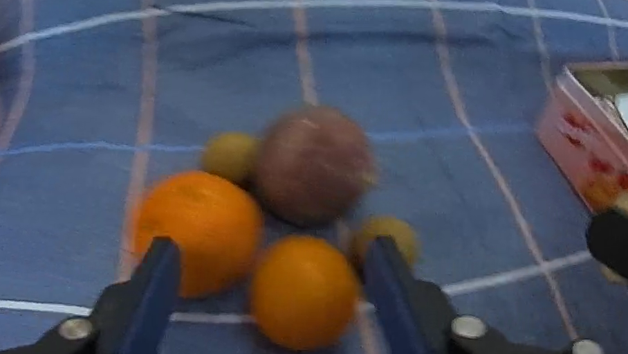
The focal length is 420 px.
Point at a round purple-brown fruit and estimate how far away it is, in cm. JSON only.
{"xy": [314, 164], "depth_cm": 15.5}
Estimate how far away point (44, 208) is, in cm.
17.7
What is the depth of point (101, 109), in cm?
22.8
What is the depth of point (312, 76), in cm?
24.2
